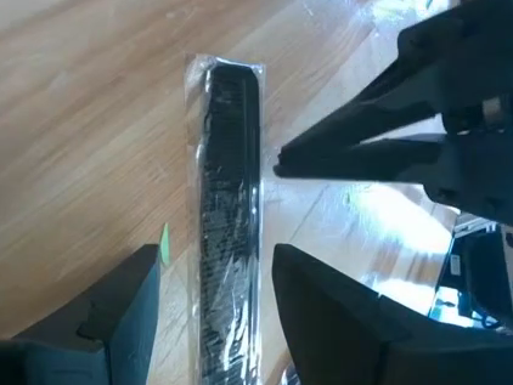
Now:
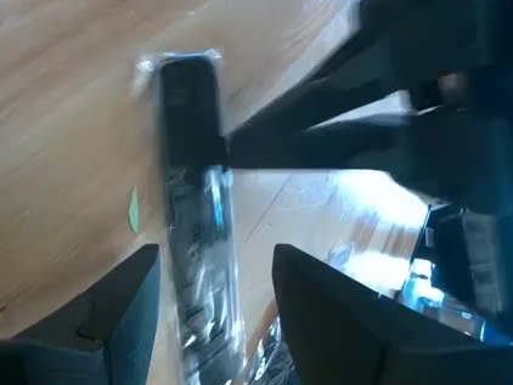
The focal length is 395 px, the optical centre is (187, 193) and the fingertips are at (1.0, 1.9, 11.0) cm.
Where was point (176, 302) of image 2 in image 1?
[201, 331]
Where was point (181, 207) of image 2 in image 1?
[213, 235]
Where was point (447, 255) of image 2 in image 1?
[477, 280]
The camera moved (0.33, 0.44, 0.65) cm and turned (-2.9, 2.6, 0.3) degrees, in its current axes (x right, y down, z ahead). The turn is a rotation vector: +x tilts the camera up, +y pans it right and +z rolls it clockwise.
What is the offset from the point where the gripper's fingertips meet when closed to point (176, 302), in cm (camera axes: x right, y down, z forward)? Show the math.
Match in image 1: (201, 331)
Lens distortion: small
With the camera's turn undone = (201, 331) rotated by (2.9, -2.6, -0.3) degrees = (184, 309)
Parallax in x = 184 - 176 = 8 px, too small to triangulate
Depth ~ 13.1 cm
Right of the camera = (x - centre x) * depth / focal length = (176 - 187) * 13.1 / 395 = -0.4 cm
Down from the camera = (y - centre y) * depth / focal length = (302 - 193) * 13.1 / 395 = 3.6 cm
From the fingertips = (right, down, depth) - fingertips = (-0.4, 3.6, 13.1) - (1.0, 1.9, 11.0) = (-1.4, 1.7, 2.1) cm
Would closing now pinch that exact spot? no
